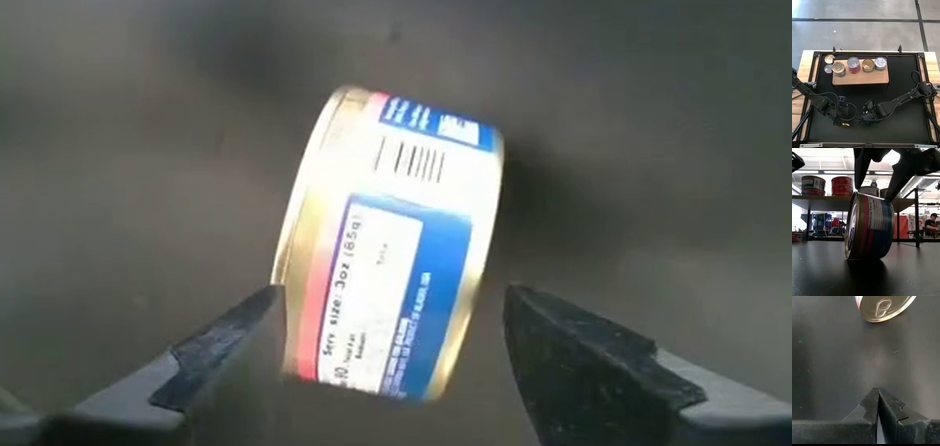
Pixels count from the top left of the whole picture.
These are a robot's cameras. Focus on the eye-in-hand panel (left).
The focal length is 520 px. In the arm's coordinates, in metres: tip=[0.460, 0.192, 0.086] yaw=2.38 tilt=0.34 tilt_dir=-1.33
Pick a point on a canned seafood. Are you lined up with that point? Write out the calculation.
Canned seafood: pixel (388, 248)
Spot straight below the gripper: (405, 296)
Error right in the picture ≈ -0.004 m
Error up in the picture ≈ 0.011 m
Picture right, in the arm's axes = (cos(yaw), sin(yaw)) = (cos(2.38), sin(2.38)) = (-0.724, 0.690)
Picture up, in the arm's axes = (-sin(yaw), cos(yaw)) = (-0.690, -0.724)
Move = error right × picture right + error up × picture up = -0.004 × (-0.724, 0.690) + 0.011 × (-0.690, -0.724) = (-0.005, -0.011) m
Goal = tip + move = (0.460, 0.192) + (-0.005, -0.011) = (0.455, 0.181) m
Length of the move = √((-0.005)² + (-0.011)²) = 0.012 m
Lined up (within 0.02 m)? 0.012 < 0.02, so yes
